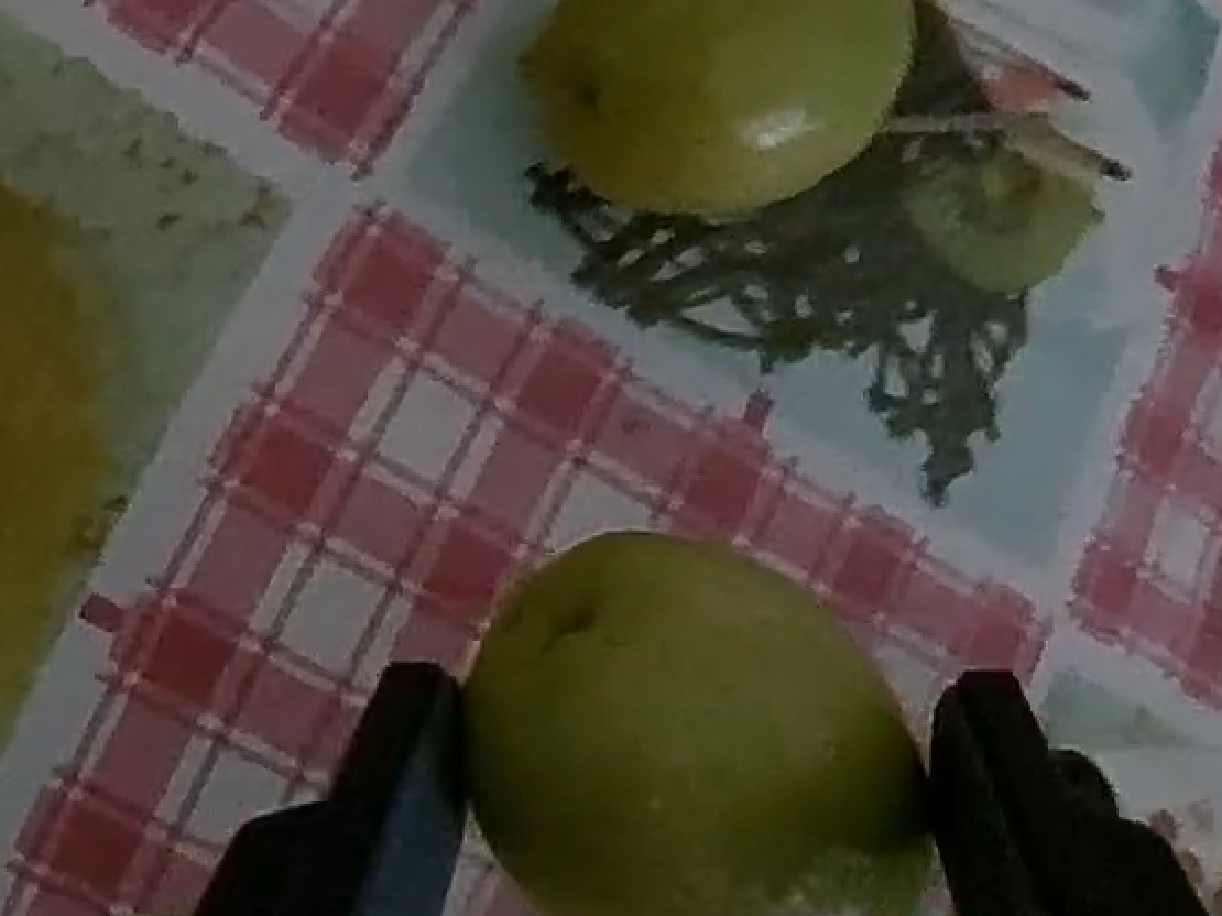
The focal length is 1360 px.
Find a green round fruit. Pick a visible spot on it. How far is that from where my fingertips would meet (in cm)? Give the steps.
Where the fingertips would meet: pixel (681, 694), depth ~ 13.1 cm
Green round fruit: pixel (685, 776), depth ~ 10.4 cm
Forward = object depth - fingertip depth = 10.4 - 13.1 = -2.7 cm
Right of the fingertips ~ 0.0 cm
Down from the fingertips ~ 0.0 cm
Distance = sqrt(forward**2 + right**2 + down**2) = sqrt((-2.7)**2 + 0.0**2 + 0.0**2) = 2.7 cm
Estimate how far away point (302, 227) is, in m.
0.16
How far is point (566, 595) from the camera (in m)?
0.11
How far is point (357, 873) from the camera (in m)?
0.09
